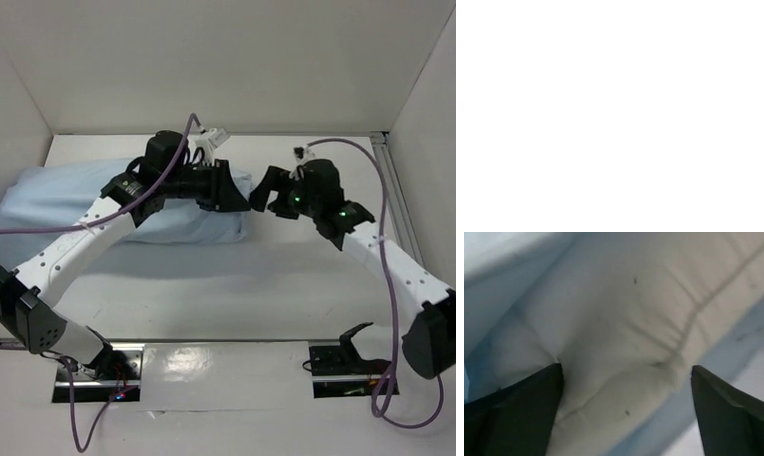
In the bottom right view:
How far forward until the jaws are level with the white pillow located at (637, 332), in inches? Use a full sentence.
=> In the pointing direction, the distance still to close between the jaws and the white pillow located at (637, 332) is 0.4 inches.
